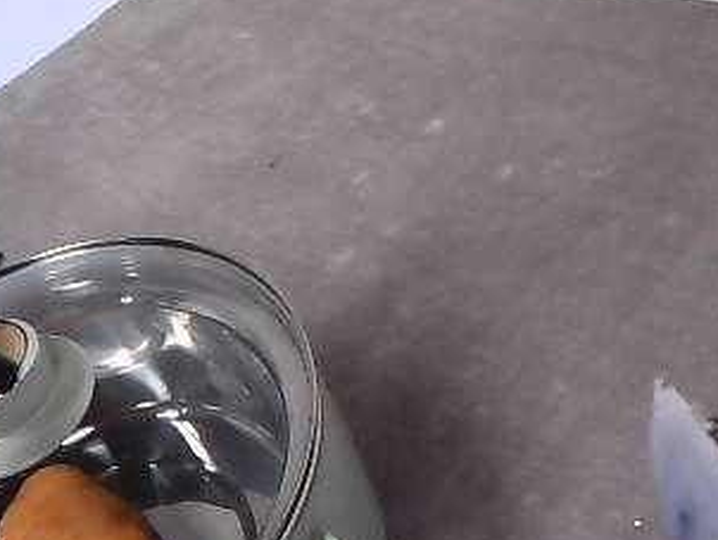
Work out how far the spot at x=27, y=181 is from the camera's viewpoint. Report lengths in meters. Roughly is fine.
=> 0.86
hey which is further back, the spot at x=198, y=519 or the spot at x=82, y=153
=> spot at x=82, y=153
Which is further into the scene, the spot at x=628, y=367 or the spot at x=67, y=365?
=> spot at x=628, y=367
